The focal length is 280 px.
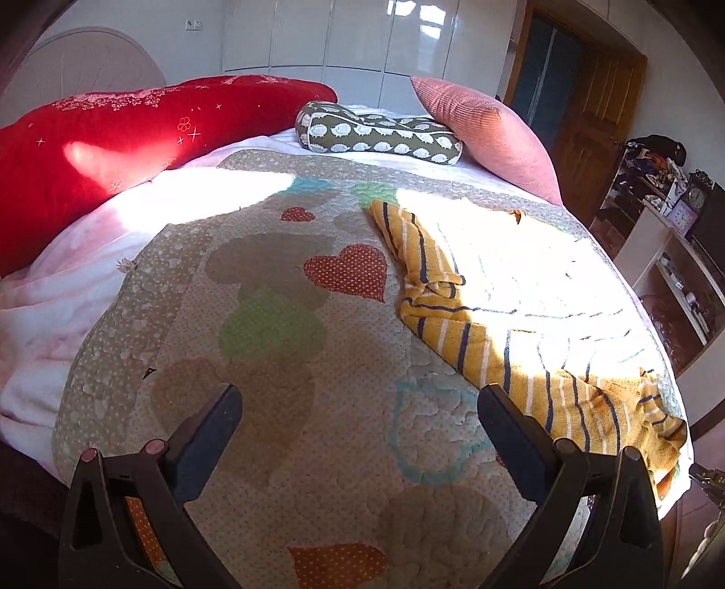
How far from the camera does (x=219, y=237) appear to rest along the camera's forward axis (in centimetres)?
31.4

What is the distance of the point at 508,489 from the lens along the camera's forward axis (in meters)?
0.156

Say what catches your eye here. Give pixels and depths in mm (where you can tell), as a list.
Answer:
- quilted bed cover [272, 363]: 216 mm
- pink pillow [489, 132]: 457 mm
- red bolster [113, 149]
- green patterned cushion [376, 133]: 558 mm

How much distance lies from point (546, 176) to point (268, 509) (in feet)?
2.757

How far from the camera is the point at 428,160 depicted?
0.623 meters

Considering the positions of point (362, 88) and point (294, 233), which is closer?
point (294, 233)

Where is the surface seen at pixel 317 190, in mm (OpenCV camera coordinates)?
(-69, -187, 428)

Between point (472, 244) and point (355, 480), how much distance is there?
32.6cm

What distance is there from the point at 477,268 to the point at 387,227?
125 millimetres

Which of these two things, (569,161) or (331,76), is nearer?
(331,76)

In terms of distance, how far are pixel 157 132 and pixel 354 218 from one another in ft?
1.459

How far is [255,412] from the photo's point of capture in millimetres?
182

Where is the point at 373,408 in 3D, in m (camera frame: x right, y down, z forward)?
(0.010, 0.079, 0.201)

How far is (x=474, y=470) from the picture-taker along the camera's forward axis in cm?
16.9

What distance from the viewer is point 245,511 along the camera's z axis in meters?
0.128

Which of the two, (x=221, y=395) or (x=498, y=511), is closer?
(x=221, y=395)

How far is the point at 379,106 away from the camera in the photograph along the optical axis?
1.710 m

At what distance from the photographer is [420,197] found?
0.443 meters
